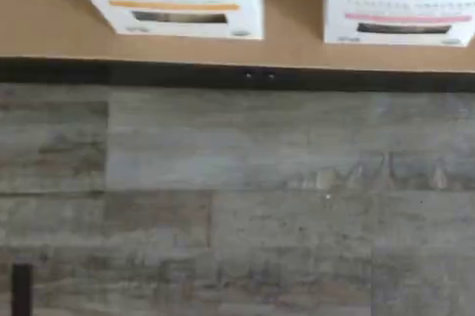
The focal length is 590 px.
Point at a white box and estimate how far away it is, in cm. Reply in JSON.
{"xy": [190, 5], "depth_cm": 42.8}
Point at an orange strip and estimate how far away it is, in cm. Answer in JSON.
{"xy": [170, 7], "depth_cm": 43.3}
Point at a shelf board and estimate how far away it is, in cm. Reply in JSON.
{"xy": [49, 22], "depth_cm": 49.0}
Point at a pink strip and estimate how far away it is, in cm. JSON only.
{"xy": [414, 20], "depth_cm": 43.4}
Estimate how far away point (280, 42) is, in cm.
49.4
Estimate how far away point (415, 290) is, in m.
0.55
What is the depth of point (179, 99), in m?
0.56
